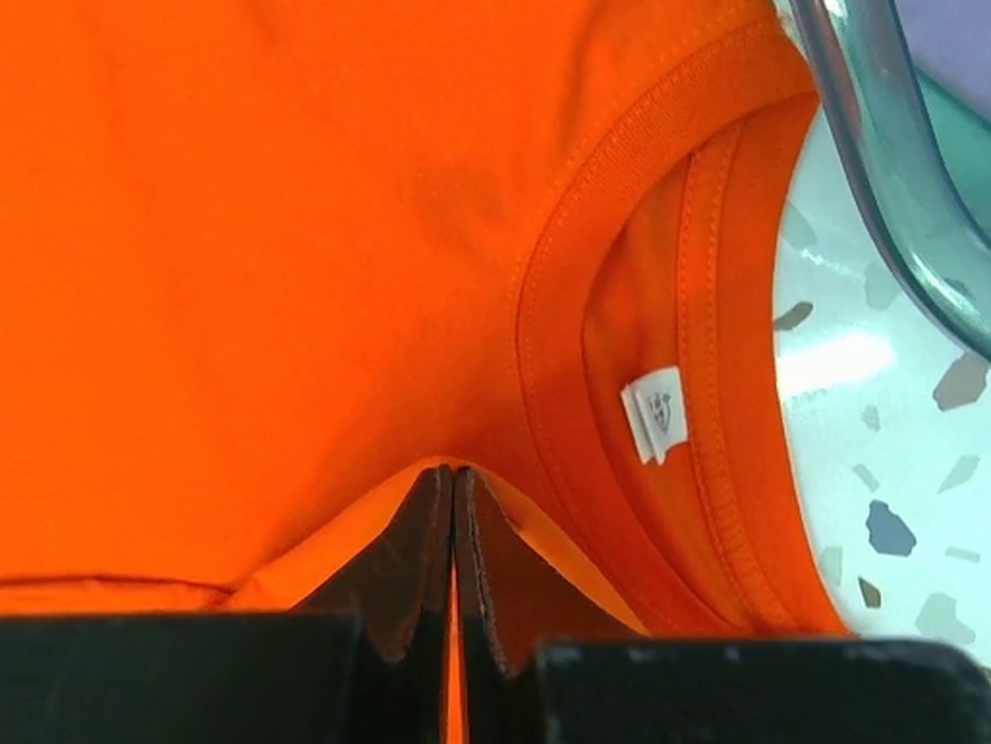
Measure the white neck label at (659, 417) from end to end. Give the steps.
Actual size ~ 2.5 cm
Edge pixels: (647, 373), (668, 449)
Apparent size = sqrt((668 - 647)**2 + (449 - 373)**2) = 79 px
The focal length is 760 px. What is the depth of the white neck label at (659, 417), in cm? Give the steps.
Distance from the camera = focal length * actual size / apparent size = 760 * 2.5 / 79 = 24.1 cm
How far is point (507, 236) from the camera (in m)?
0.229
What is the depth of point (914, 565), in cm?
24.3
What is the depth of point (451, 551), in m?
0.102
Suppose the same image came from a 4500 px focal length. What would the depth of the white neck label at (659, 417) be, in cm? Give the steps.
Distance from the camera = focal length * actual size / apparent size = 4500 * 2.5 / 79 = 142.4 cm
